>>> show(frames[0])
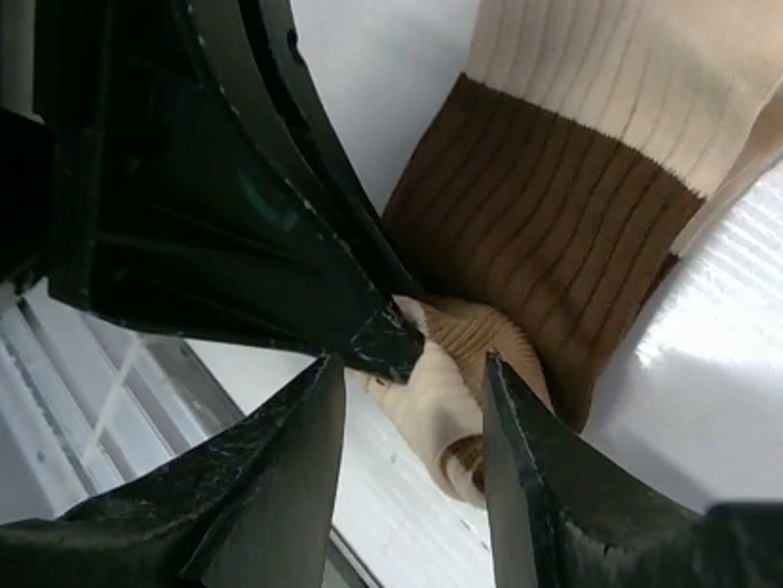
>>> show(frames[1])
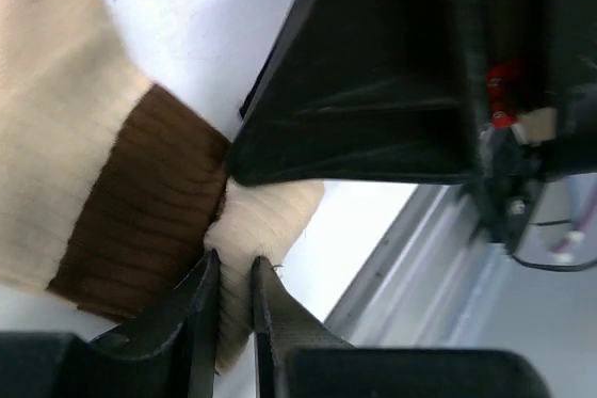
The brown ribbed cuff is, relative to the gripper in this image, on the left.
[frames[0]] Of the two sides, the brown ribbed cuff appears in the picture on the right.
